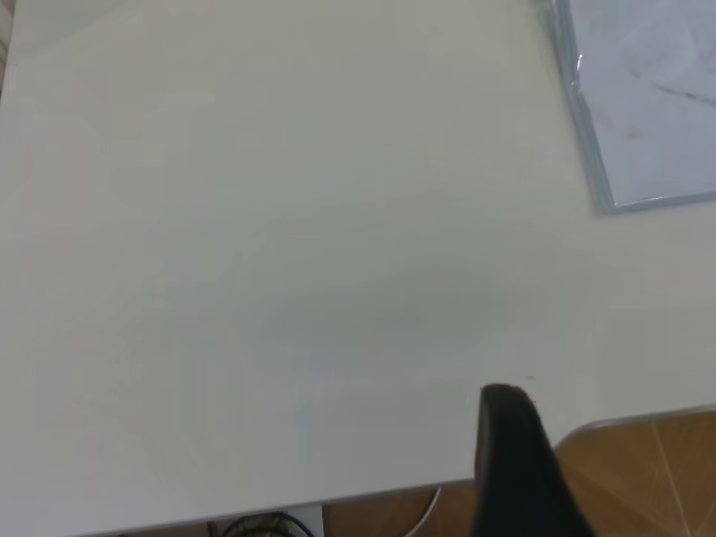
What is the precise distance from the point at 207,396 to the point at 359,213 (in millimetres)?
181

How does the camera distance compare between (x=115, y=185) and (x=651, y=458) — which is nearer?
(x=115, y=185)

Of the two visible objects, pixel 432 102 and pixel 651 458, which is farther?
pixel 651 458

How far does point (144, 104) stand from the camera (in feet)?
1.984

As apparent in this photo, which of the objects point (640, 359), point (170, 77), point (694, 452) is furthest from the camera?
point (694, 452)

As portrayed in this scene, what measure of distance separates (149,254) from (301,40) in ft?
0.778

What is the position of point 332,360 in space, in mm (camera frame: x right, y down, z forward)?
(-24, 61, 493)

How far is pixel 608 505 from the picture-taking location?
126.3 centimetres

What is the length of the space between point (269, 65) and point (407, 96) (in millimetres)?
129

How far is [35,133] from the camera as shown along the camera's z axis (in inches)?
23.74

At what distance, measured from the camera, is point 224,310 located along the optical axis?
51.7cm

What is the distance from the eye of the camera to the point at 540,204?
0.529 m

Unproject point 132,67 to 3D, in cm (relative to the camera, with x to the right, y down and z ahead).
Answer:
(-21.0, -18.9, 62.3)

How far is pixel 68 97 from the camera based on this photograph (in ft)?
2.021

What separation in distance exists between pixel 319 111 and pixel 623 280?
28.1cm

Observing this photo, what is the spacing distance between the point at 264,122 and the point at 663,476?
106.1 cm

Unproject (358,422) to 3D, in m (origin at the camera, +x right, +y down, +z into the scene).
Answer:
(-0.005, 0.101, 0.473)

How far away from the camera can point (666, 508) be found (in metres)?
1.252

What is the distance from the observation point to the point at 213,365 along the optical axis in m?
0.500

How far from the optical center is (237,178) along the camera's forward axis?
1.853 ft

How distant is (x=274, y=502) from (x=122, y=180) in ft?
0.969

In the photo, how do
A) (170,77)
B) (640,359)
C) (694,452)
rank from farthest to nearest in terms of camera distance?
(694,452)
(170,77)
(640,359)
